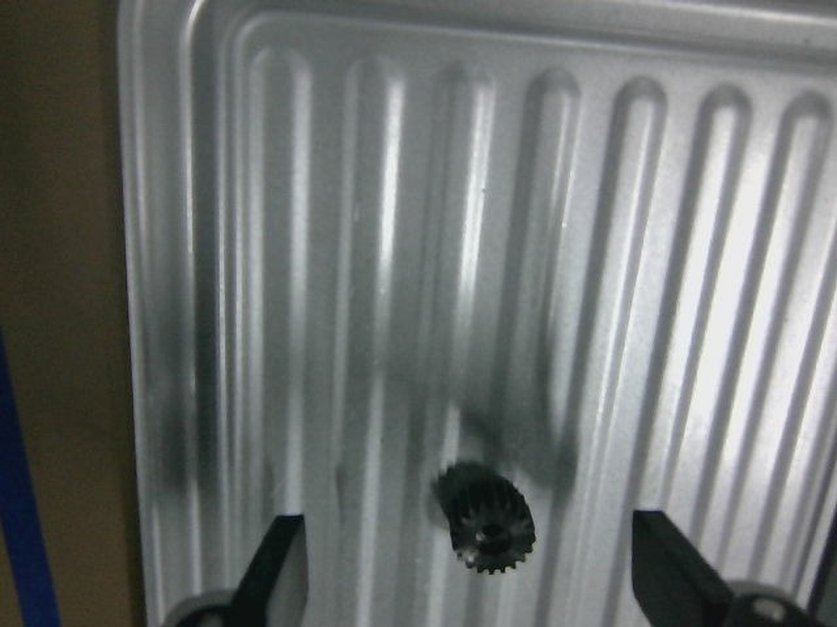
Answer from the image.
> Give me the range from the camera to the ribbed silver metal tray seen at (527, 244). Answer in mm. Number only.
146
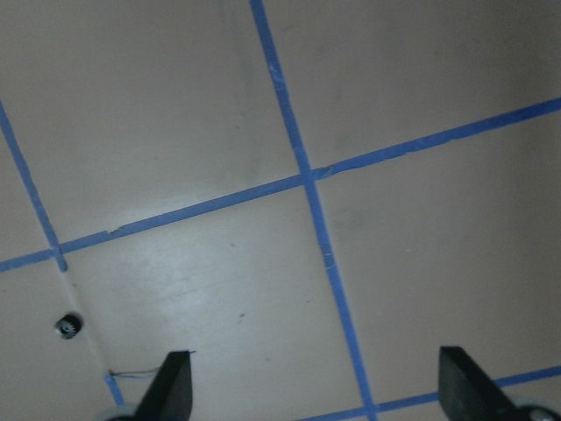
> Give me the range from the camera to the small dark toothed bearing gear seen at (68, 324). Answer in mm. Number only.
399
